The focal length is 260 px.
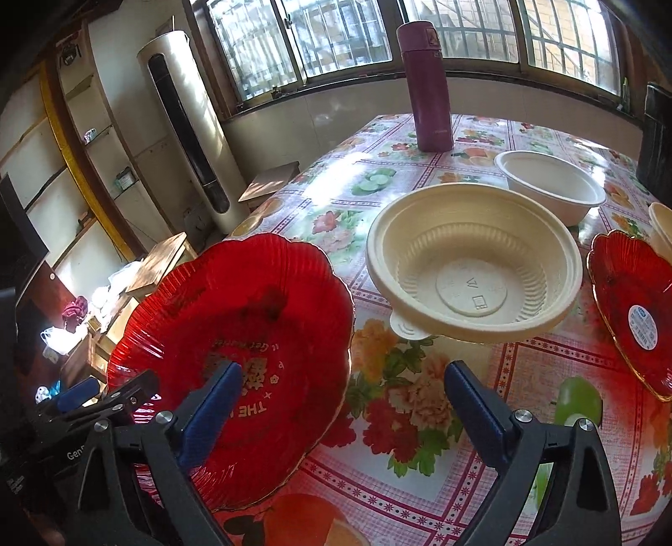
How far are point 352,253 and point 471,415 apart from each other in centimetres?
17.5

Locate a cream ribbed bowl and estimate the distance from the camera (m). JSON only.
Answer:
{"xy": [475, 261], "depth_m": 0.188}

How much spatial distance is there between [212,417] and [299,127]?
5.550 ft

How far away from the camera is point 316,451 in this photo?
0.409 feet

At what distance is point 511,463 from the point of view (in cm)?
4.7

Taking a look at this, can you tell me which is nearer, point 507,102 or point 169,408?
point 169,408

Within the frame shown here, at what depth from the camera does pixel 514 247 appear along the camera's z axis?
0.175 meters

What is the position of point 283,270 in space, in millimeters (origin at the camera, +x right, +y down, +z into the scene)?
(-44, -14, 192)

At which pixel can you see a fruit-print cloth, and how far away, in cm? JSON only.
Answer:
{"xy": [420, 403], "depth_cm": 13.1}

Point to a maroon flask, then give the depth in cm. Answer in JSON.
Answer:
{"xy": [429, 88], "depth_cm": 28.4}

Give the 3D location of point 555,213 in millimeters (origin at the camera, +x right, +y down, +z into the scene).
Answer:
(194, -69, 169)

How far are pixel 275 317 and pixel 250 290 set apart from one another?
1.43 inches

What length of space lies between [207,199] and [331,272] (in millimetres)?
1879

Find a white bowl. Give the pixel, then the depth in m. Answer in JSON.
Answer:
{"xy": [550, 185], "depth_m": 0.213}

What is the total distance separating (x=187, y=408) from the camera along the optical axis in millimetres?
72

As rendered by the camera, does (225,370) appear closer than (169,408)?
Yes

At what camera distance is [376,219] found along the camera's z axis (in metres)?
0.173

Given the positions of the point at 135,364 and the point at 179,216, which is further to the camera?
the point at 179,216

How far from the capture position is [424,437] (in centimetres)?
11.7

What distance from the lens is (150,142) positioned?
4.186 feet

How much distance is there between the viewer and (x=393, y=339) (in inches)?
6.47
